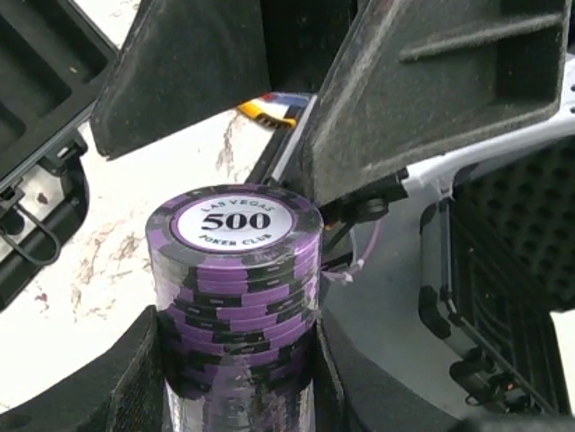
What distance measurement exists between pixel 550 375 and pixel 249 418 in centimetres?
82.4

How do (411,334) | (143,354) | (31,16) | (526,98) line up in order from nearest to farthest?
(143,354) → (526,98) → (31,16) → (411,334)

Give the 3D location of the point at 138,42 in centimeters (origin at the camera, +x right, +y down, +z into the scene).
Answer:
(-4.4, -5.1, 16.3)

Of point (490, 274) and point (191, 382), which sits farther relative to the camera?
point (490, 274)

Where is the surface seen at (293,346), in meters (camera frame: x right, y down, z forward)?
(0.001, 0.029, 0.123)

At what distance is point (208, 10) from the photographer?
18.1 cm

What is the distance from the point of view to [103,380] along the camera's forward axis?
0.297 ft

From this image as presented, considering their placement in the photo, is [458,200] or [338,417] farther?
[458,200]

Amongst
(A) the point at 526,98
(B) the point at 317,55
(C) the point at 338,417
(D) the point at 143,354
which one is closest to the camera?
(C) the point at 338,417

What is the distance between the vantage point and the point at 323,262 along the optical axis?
630mm

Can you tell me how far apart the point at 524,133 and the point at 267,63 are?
13.44 inches

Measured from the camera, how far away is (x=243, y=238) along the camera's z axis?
4.60 inches

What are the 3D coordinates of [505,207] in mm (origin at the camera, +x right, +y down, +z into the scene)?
(322, -12, 820)

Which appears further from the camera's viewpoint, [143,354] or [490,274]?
[490,274]

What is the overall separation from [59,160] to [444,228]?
0.530 m

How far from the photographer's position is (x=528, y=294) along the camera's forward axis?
90.1 centimetres

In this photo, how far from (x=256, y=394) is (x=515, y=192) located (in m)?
0.756

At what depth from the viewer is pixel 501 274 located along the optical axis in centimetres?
86.9

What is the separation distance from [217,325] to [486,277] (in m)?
0.803

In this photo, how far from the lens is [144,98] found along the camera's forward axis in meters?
0.167

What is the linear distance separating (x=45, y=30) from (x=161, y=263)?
1.312ft

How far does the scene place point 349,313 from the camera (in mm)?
631

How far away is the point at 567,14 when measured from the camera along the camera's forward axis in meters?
0.137
